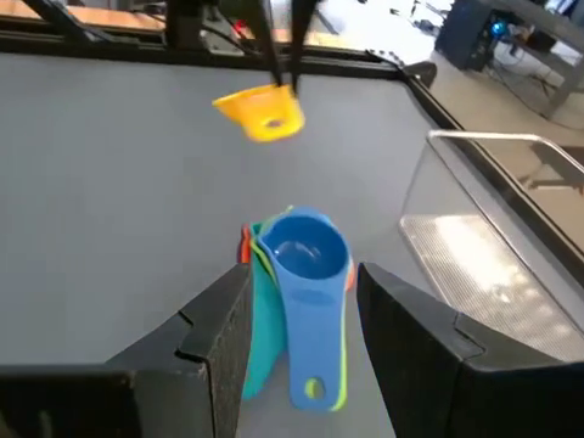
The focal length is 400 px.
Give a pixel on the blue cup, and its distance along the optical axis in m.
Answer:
[305,254], 0.279 m

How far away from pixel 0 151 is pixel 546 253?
569mm

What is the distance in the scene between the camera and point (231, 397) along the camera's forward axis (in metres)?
0.08

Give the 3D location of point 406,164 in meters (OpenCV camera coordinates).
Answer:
(0.146, -0.069, 0.514)

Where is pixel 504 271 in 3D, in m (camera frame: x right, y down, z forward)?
(0.209, 0.052, 0.398)

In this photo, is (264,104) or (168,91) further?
(168,91)

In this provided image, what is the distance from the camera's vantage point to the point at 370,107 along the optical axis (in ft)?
2.02

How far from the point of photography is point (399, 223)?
421 millimetres

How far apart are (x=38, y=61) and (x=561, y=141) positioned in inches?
144.37

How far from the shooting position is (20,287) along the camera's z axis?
0.910 feet

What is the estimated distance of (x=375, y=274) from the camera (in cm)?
9.9

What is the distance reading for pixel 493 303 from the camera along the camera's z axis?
0.36 metres

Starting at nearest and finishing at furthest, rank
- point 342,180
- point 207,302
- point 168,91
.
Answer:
point 207,302 < point 342,180 < point 168,91

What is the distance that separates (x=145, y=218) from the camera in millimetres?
352

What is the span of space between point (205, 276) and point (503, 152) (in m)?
0.33

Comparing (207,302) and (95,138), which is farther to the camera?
(95,138)

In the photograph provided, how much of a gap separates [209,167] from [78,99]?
194mm

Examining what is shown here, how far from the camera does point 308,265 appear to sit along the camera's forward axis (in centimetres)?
27.5
